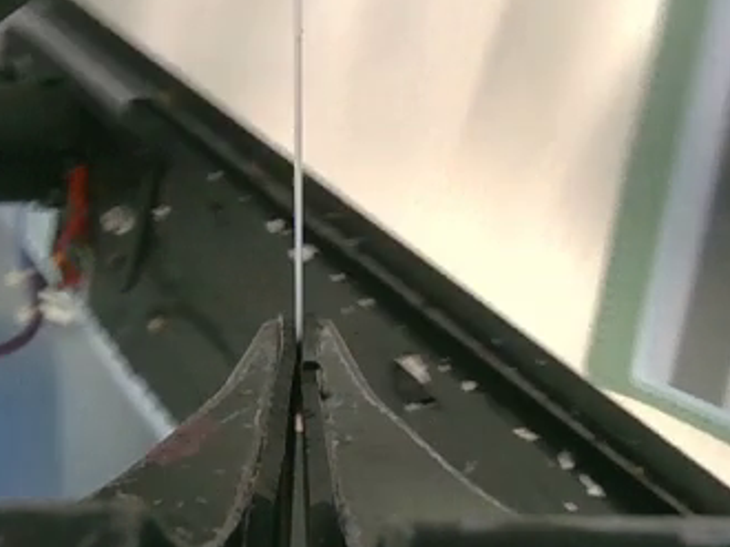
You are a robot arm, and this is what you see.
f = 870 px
depth from camera for point (27, 76)
Give it in inches. Tell me briefly.
Answer: Approximately 18.1 in.
depth from camera for point (217, 315)
Give it in inches. Tell me briefly.
Answer: Approximately 13.6 in.
depth from camera for point (23, 189)
Give it in inches. Tell me briefly.
Answer: Approximately 16.2 in.
depth from camera for point (80, 218)
Give it in inches. Tell me briefly.
Answer: Approximately 16.8 in.
depth from camera for point (611, 435)
Give it in inches. Tell me briefly.
Answer: Approximately 8.8 in.
depth from camera for point (582, 136)
Give it in inches. Tell me briefly.
Answer: Approximately 8.6 in.
What's the z-distance of point (576, 136) from the camera? Give it in inches. Tell me briefly.
Answer: Somewhere near 8.7 in.
how far point (217, 315) from point (582, 136)
Give it in inches. Tell me briefly.
Answer: Somewhere around 7.0 in.
